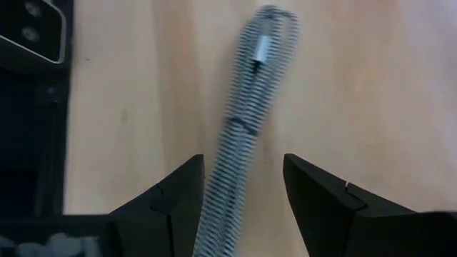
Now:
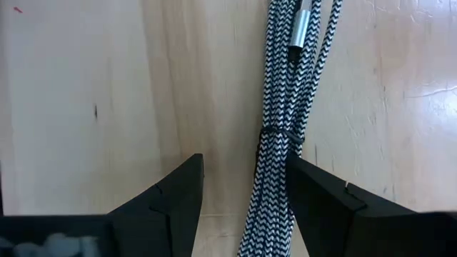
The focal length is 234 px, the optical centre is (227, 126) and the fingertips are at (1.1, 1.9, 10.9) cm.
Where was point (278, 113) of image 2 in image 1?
[240, 108]
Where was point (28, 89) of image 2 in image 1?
[88, 104]
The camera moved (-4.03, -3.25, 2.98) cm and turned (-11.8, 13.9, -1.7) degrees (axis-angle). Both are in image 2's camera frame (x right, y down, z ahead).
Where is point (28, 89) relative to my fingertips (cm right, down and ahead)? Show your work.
In image 1: (88, 104)
Lens distortion: small
Without the rotation = (88, 104) rotated by (11.8, -13.9, 1.7) degrees = (-13, 37)
Disparity in y = 37 - 89 = -52 px
Pixels from centre = 37 - 126 = -89 px
Depth = (focal length · move down - pixels from centre · move ahead) / disparity = (234 · (-3.25) - (-89) · 2.98) / (-52) = (-760.5 - (-265.22)) / (-52) = -495.28 / (-52) = 9.5 cm
Right of the camera = (x - centre x) · depth / focal length = (28 - 227) · 9.5 / 234 = -8.1 cm
Down from the camera = (y - centre y) · depth / focal length = (89 - 126) · 9.5 / 234 = -1.5 cm
From the fingertips = (right, down, depth) - fingertips = (-8.1, -1.5, 9.5) - (1.1, 1.9, 10.9) = (-9.2, -3.4, -1.4) cm
Would the fingertips close on that exact spot? no
